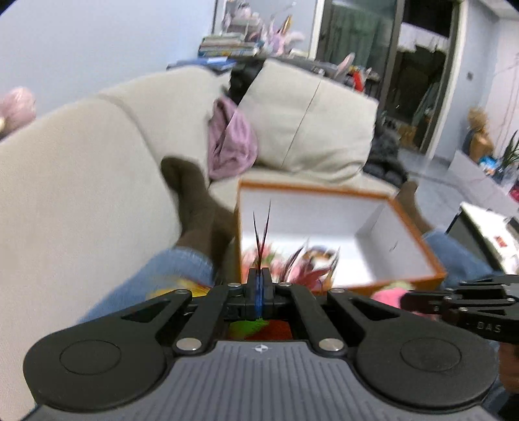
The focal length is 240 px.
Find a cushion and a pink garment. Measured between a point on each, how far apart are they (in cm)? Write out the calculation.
Cushion: pixel (312, 126), depth ≈ 65.0 cm
Pink garment: pixel (233, 141), depth ≈ 59.2 cm
Difference across the image ≈ 22.8 cm
Depth difference = 65.0 - 59.2 = 5.8 cm
Distance = √(difference across the image² + depth difference²) = √(22.8² + 5.8²) = 23.5 cm
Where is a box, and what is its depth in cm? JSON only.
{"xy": [379, 246], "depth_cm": 45.1}
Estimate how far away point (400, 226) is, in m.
0.39
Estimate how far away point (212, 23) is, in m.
1.04
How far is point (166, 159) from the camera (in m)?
0.43
